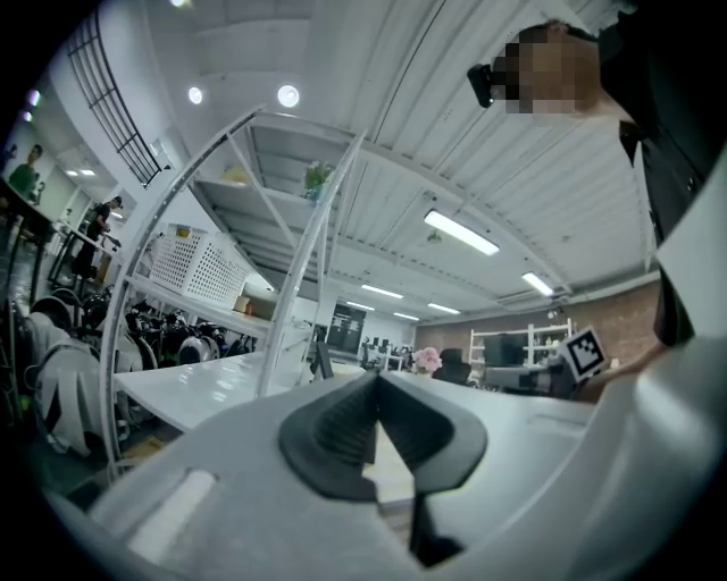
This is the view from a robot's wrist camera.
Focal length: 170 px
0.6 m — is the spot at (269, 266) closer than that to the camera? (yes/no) No.
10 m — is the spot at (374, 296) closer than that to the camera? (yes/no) Yes.
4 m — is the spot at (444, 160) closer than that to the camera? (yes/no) Yes.
